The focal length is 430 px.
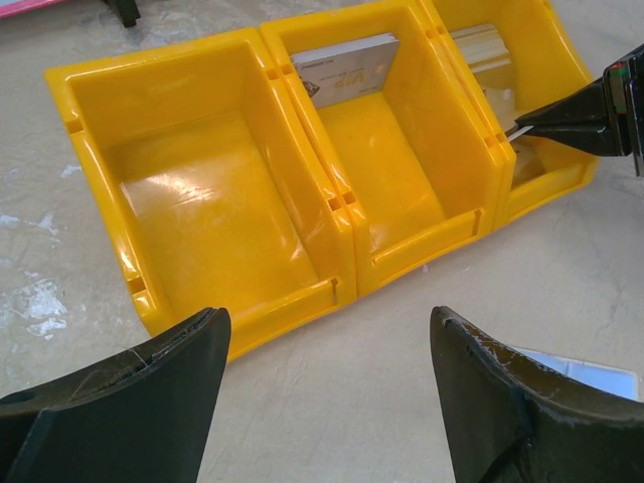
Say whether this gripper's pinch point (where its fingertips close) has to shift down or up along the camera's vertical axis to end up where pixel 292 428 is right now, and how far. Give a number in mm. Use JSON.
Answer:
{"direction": "down", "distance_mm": 98}

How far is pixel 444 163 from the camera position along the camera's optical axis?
0.324 metres

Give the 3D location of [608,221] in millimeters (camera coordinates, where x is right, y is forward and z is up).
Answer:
(274, 394, 19)

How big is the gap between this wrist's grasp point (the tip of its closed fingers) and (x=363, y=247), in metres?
0.120

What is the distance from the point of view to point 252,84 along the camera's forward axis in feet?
0.933

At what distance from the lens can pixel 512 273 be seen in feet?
1.168

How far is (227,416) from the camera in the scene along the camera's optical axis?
28.1 cm

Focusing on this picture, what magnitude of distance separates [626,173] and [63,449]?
1.647ft

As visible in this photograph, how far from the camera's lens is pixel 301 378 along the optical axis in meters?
0.297

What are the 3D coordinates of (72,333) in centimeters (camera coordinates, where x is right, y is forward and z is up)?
(-15.3, 27.4, -5.7)

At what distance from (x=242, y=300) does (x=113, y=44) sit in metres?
0.212

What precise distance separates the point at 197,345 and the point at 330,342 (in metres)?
0.198

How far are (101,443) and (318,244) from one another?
0.214m

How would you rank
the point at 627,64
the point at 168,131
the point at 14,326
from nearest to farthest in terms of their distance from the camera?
the point at 627,64 < the point at 14,326 < the point at 168,131

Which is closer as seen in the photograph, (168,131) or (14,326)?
(14,326)

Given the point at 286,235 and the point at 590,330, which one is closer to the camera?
the point at 286,235

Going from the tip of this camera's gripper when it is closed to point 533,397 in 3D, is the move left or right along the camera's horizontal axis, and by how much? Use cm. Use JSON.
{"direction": "right", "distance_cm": 3.4}

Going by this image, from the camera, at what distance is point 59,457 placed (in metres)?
0.064

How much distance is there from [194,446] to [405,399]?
0.221m

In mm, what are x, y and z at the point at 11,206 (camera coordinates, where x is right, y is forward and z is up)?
(-196, 285, 22)

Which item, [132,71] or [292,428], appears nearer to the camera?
[132,71]

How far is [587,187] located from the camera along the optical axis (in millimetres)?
399

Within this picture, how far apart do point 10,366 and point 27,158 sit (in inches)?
5.20

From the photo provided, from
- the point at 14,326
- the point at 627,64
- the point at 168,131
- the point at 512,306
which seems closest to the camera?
the point at 627,64

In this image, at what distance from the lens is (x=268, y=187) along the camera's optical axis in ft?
1.061

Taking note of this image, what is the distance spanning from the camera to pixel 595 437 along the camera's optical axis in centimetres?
5.0

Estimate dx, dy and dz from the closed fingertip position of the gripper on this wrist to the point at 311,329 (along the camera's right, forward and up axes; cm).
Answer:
(-0.9, 15.9, -3.6)
